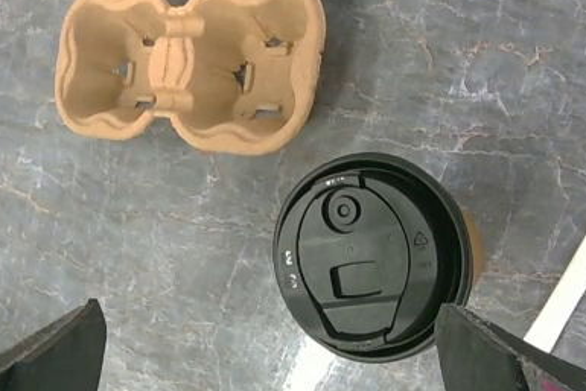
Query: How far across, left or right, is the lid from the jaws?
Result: Right 1.6 inches
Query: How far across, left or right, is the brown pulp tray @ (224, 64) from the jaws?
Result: Left 1.2 inches
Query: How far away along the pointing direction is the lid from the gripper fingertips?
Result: 2.7 inches
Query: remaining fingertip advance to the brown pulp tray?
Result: 10.0 inches
